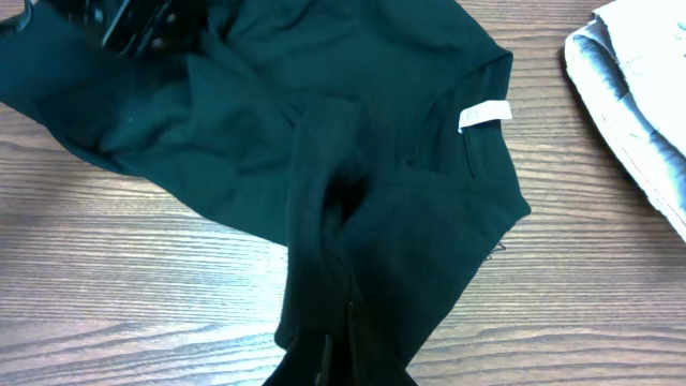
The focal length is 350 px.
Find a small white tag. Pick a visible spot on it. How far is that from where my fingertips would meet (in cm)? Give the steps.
Where the fingertips would meet: pixel (339, 319), depth ≈ 9.5 cm
Small white tag: pixel (491, 110), depth ≈ 31.1 cm
Forward = object depth − fingertip depth = 31.1 − 9.5 = 21.6 cm
Right of the fingertips ≈ 13.6 cm
Down from the fingertips ≈ -10.7 cm
Total distance = √(forward² + right² + down²) = √(21.6² + 13.6² + (-10.7)²) = 27.7 cm
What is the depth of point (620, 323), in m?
0.296
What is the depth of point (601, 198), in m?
0.315
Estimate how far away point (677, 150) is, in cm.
26.5
